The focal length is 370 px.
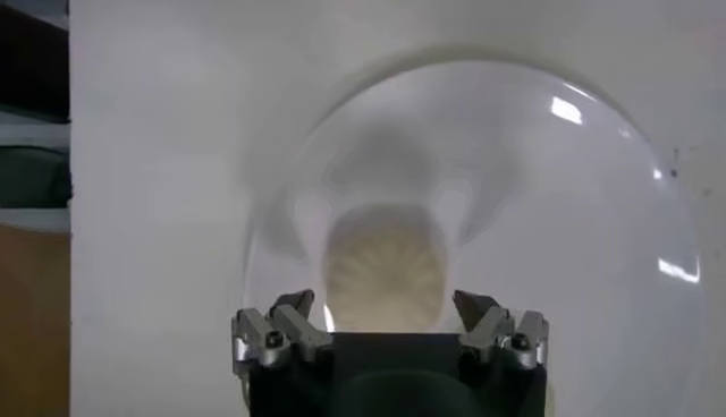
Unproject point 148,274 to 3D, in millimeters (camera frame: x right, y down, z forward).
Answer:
(-152, 45, 255)

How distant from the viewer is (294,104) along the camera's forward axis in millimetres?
261

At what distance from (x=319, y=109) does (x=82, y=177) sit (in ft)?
0.558

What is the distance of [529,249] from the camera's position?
0.881 ft

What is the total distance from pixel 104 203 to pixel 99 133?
0.160ft

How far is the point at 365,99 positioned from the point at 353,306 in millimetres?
142

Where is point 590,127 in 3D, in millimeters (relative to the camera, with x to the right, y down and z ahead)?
(152, -56, 251)

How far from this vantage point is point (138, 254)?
255mm

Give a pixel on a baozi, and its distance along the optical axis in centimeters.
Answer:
(385, 265), 26.2 centimeters

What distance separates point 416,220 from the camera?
10.35 inches

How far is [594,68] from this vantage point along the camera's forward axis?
0.274m

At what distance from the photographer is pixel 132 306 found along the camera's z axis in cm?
25.5

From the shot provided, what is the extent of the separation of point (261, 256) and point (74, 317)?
0.449ft

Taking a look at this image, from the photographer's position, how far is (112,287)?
0.255m

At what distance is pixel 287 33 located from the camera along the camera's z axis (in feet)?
0.855
